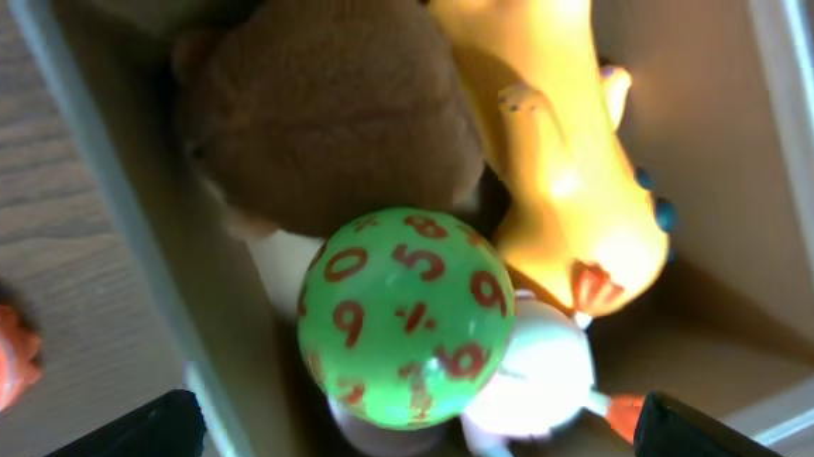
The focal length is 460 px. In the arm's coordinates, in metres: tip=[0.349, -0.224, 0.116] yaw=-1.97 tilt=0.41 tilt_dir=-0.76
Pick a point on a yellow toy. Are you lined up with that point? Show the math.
Yellow toy: pixel (581, 239)
Where the gripper would land: (396, 386)
Error right in the picture ≈ 0.069 m
Error up in the picture ≈ 0.035 m
Picture right, in the arm's axes = (cos(yaw), sin(yaw)) = (cos(-1.97), sin(-1.97)) = (-0.389, -0.921)
Picture up, in the arm's axes = (-sin(yaw), cos(yaw)) = (0.921, -0.389)
Move = error right · picture right + error up · picture up = 0.069 · (-0.389, -0.921) + 0.035 · (0.921, -0.389) = (0.005, -0.077) m
Goal = tip + move = (0.349, -0.224) + (0.005, -0.077) = (0.354, -0.301) m
Length of the move = √(0.005² + (-0.077)²) = 0.077 m
Lined up (within 0.02 m)? 0.077 ≥ 0.02, so no
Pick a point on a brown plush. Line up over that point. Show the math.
Brown plush: pixel (325, 122)
Where the gripper would land: (396, 386)
Error right in the picture ≈ -0.018 m
Error up in the picture ≈ 0.068 m
Picture right, in the arm's axes = (cos(yaw), sin(yaw)) = (cos(-1.97), sin(-1.97)) = (-0.389, -0.921)
Picture up, in the arm's axes = (-sin(yaw), cos(yaw)) = (0.921, -0.389)
Move = error right · picture right + error up · picture up = -0.018 · (-0.389, -0.921) + 0.068 · (0.921, -0.389) = (0.070, -0.010) m
Goal = tip + move = (0.349, -0.224) + (0.070, -0.010) = (0.419, -0.234) m
Length of the move = √(0.070² + (-0.010)²) = 0.071 m
Lined up to begin with (within 0.02 m)? 0.071 ≥ 0.02, so no
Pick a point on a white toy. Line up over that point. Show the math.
White toy: pixel (538, 394)
Where the gripper would land: (396, 386)
Error right in the picture ≈ 0.051 m
Error up in the picture ≈ -0.016 m
Picture right, in the arm's axes = (cos(yaw), sin(yaw)) = (cos(-1.97), sin(-1.97)) = (-0.389, -0.921)
Picture up, in the arm's axes = (-sin(yaw), cos(yaw)) = (0.921, -0.389)
Move = error right · picture right + error up · picture up = 0.051 · (-0.389, -0.921) + (-0.016) · (0.921, -0.389) = (-0.035, -0.041) m
Goal = tip + move = (0.349, -0.224) + (-0.035, -0.041) = (0.314, -0.265) m
Length of the move = √((-0.035)² + (-0.041)²) = 0.054 m
Lined up to begin with (within 0.02 m)? 0.054 ≥ 0.02, so no
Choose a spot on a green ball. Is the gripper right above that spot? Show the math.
Green ball: pixel (405, 302)
Where the gripper would land: (396, 386)
Error right in the picture ≈ 0.002 m
Error up in the picture ≈ 0.020 m
Picture right, in the arm's axes = (cos(yaw), sin(yaw)) = (cos(-1.97), sin(-1.97)) = (-0.389, -0.921)
Picture up, in the arm's axes = (-sin(yaw), cos(yaw)) = (0.921, -0.389)
Move = error right · picture right + error up · picture up = 0.002 · (-0.389, -0.921) + 0.020 · (0.921, -0.389) = (0.018, -0.010) m
Goal = tip + move = (0.349, -0.224) + (0.018, -0.010) = (0.367, -0.234) m
Length of the move = √(0.018² + (-0.010)²) = 0.021 m
Lined up (within 0.02 m)? 0.021 ≥ 0.02, so no
